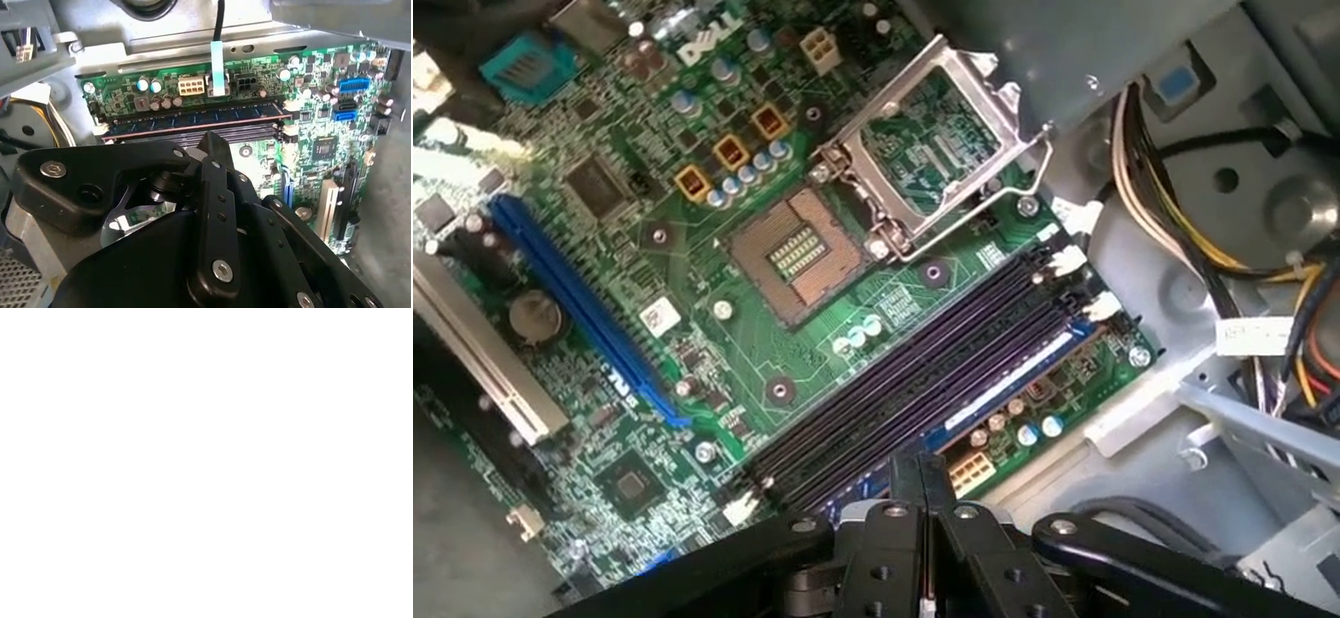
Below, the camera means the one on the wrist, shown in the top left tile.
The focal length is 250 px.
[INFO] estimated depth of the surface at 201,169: 11 cm.
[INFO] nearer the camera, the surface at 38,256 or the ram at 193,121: The surface at 38,256.
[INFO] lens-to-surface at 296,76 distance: 20 cm.
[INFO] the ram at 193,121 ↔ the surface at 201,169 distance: 8 cm.
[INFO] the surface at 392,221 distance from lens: 23 cm.
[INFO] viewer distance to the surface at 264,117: 18 cm.
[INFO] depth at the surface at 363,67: 19 cm.
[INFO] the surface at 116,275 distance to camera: 6 cm.
